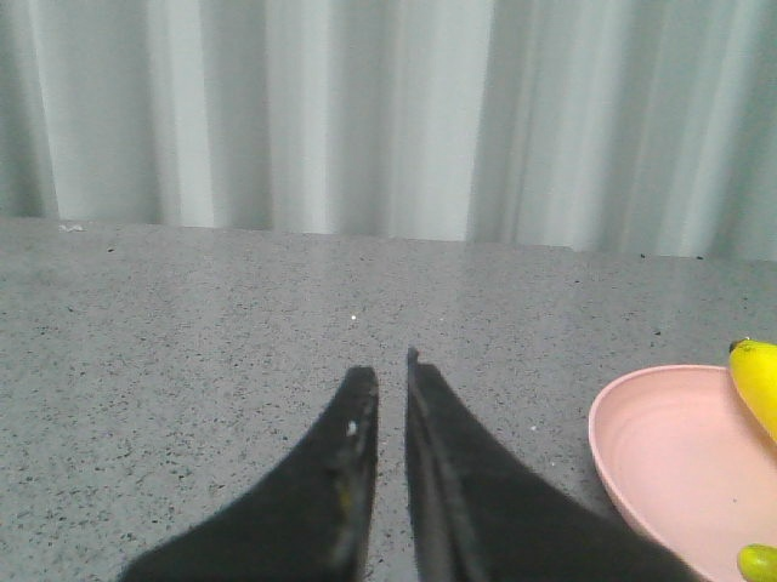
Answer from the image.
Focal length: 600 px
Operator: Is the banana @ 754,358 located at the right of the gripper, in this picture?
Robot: yes
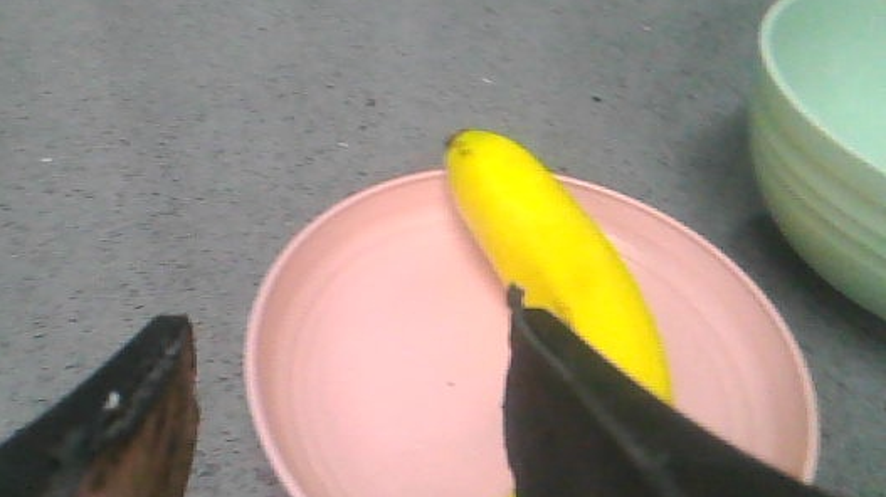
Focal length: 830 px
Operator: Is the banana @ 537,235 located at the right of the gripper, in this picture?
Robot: yes
